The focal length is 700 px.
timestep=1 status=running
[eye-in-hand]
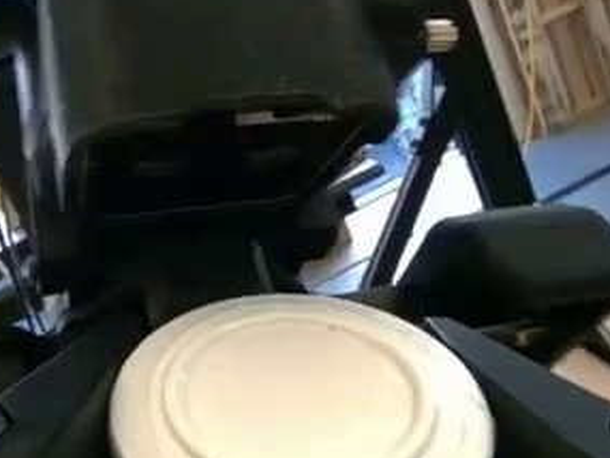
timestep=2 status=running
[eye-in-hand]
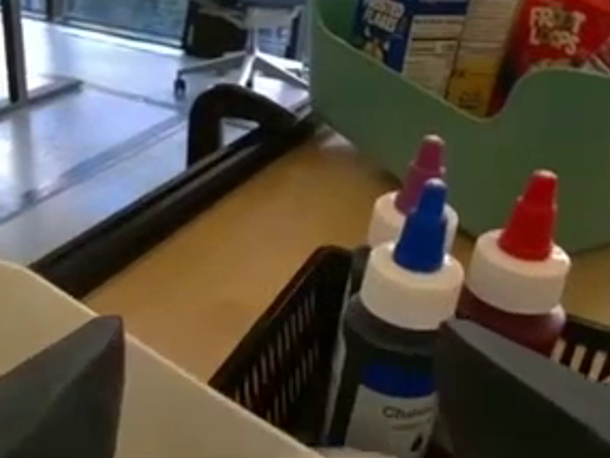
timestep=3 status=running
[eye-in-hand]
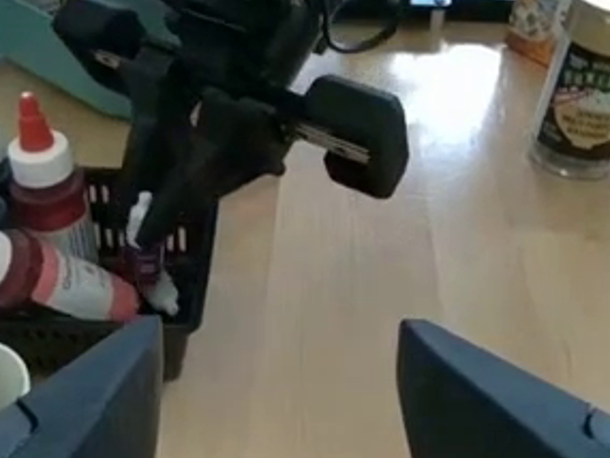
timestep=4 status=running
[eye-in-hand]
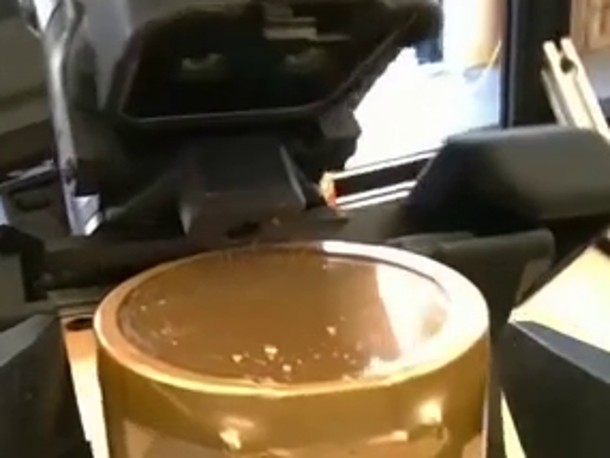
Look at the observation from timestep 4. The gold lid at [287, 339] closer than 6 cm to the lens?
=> no
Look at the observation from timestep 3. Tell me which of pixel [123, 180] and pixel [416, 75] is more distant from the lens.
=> pixel [416, 75]
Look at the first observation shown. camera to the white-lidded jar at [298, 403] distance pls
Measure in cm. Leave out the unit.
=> 7.9
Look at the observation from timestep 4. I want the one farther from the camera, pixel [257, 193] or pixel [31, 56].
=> pixel [31, 56]
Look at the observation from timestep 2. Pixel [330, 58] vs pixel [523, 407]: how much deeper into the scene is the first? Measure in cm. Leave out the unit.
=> 41.2
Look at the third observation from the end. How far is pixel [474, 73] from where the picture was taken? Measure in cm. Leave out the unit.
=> 49.9
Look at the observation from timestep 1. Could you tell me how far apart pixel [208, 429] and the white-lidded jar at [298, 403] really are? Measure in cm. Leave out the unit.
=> 1.1
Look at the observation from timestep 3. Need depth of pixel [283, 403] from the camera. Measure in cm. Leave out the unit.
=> 32.3
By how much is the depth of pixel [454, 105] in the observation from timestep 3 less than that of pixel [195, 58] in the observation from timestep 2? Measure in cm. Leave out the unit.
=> 308.6
